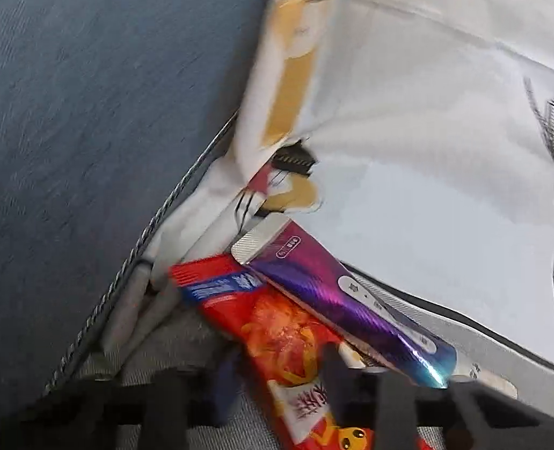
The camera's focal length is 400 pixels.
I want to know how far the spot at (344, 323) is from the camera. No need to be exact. 16 centimetres
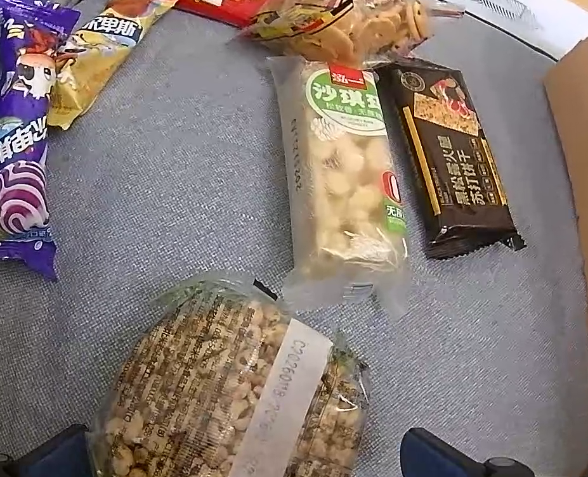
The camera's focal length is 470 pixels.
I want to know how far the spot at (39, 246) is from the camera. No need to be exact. 16 centimetres
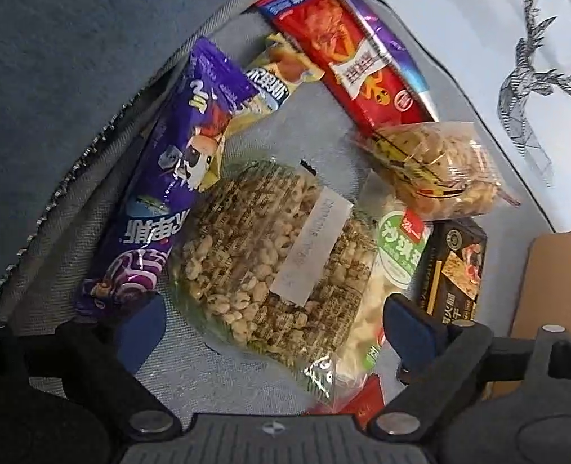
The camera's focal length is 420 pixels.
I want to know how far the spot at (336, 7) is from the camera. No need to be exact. 26 centimetres
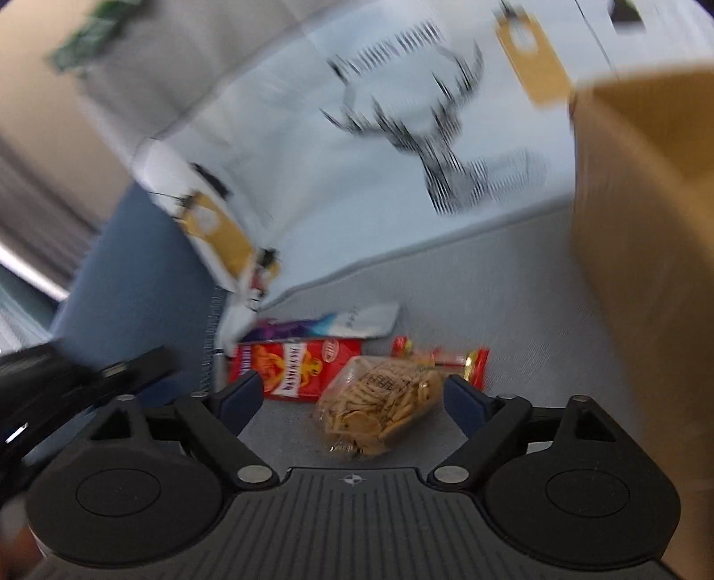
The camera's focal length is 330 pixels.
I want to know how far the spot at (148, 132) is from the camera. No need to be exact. 31 centimetres
